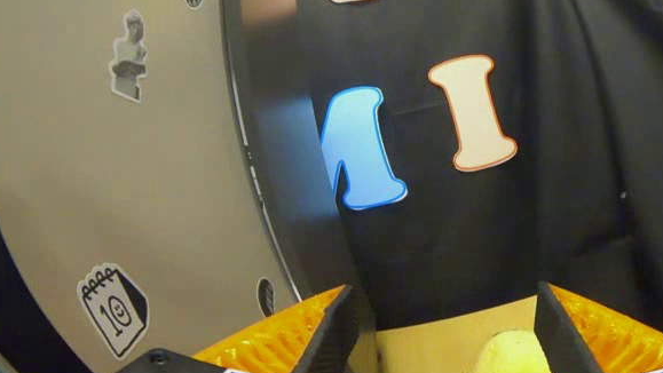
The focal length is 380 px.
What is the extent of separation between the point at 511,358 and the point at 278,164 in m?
0.489

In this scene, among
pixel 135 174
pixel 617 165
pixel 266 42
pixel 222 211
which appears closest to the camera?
pixel 135 174

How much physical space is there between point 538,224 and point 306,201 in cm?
67.9

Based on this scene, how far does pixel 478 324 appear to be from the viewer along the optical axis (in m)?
0.773

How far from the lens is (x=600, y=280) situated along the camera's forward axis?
0.767 metres

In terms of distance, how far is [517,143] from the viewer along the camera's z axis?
840 millimetres

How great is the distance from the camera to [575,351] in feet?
0.273

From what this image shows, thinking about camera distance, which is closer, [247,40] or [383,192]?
[247,40]

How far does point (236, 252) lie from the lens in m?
0.300

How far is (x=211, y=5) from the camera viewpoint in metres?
0.303

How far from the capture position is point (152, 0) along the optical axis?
0.668 ft

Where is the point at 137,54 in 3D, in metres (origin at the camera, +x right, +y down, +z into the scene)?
(-0.128, -0.084, 0.195)

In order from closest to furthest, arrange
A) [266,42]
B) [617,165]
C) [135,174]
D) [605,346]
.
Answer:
[605,346] → [135,174] → [266,42] → [617,165]

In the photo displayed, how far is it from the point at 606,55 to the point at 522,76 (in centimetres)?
23.2

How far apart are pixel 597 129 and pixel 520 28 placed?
1.221 feet

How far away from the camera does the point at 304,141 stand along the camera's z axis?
546 mm

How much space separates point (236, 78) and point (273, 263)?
0.207 meters

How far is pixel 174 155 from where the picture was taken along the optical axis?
239 millimetres

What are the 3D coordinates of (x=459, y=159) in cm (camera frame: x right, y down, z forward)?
(31.0, -7.2, 84.9)

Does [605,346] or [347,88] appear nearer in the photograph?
[605,346]

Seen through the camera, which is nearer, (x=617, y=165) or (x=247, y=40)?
(x=247, y=40)

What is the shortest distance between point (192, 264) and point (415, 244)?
727 mm

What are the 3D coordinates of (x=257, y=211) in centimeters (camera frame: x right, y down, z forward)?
(-7.5, 2.8, 36.3)
